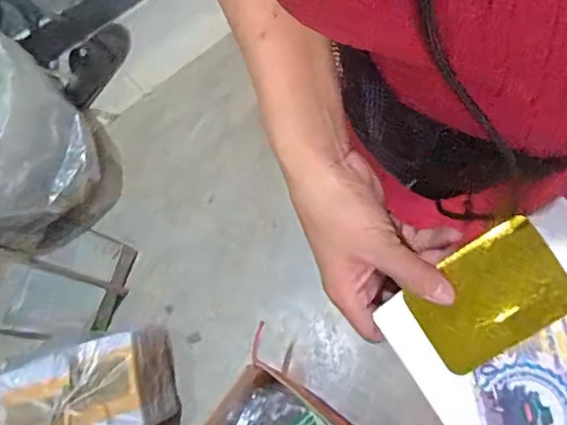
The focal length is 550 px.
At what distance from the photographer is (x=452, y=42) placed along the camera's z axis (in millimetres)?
204

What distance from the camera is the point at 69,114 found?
4.459 feet

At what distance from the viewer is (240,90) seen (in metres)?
1.506

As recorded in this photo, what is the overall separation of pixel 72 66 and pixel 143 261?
594 millimetres

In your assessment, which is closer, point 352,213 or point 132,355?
point 352,213

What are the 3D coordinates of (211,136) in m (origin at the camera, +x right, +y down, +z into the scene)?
(-0.183, -0.203, 1.471)

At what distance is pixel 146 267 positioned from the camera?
53.83 inches

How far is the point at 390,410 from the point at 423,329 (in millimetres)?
837

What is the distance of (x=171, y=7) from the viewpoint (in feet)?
5.348

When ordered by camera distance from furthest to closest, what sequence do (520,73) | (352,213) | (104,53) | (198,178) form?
(104,53) > (198,178) > (352,213) > (520,73)

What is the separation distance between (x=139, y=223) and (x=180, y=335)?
29.7 centimetres

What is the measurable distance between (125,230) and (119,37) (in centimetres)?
57.7

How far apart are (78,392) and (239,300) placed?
1.241 ft

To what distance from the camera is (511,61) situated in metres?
0.197

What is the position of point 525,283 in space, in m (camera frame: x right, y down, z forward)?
(0.149, 0.044, 0.322)

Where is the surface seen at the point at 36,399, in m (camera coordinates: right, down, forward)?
(-0.431, 0.328, 1.090)

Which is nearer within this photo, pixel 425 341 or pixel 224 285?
pixel 425 341

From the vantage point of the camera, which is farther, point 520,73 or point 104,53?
point 104,53

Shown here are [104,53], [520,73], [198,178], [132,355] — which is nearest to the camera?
[520,73]

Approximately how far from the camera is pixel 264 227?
4.513 feet

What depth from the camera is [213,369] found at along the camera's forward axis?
127.9 cm

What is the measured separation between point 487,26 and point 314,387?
1.081m

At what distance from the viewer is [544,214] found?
315 mm
